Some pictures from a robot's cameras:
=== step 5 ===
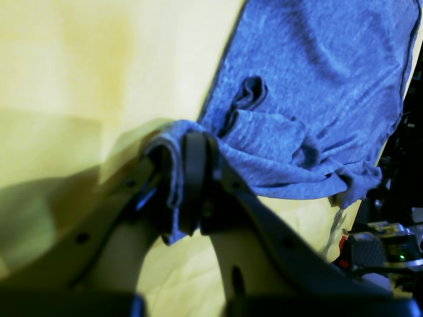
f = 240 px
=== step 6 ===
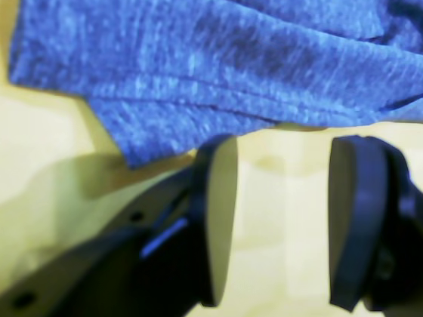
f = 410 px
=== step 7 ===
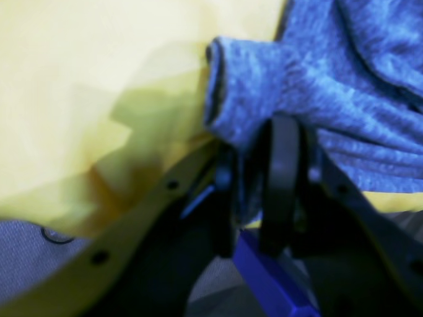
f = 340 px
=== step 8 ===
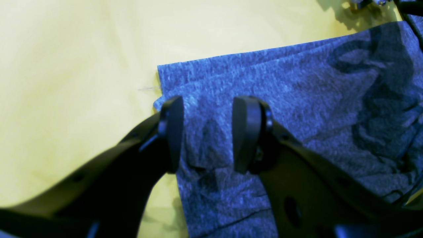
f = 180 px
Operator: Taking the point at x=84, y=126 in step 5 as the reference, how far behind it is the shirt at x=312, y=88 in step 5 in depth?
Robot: 13.8cm
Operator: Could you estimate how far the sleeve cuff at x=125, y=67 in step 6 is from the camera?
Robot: 12.6cm
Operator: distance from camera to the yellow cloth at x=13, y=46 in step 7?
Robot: 9.1cm
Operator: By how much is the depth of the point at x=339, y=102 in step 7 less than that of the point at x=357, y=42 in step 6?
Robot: 3.7cm
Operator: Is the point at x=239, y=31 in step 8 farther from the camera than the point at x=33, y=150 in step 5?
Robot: yes
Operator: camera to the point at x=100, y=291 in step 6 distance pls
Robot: 7.0cm
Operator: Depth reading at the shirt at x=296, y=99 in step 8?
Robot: 17.9cm
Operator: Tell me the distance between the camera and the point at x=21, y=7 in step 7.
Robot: 8.8cm
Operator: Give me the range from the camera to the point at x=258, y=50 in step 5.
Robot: 13.8cm
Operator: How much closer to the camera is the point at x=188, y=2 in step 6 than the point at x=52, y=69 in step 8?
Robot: 2.5cm
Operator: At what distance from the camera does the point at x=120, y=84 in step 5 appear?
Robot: 8.4cm
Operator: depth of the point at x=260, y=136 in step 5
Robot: 13.0cm
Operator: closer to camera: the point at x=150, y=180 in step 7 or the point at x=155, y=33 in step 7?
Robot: the point at x=155, y=33 in step 7
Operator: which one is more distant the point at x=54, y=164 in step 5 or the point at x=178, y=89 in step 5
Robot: the point at x=178, y=89 in step 5
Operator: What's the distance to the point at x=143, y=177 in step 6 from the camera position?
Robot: 14.8cm
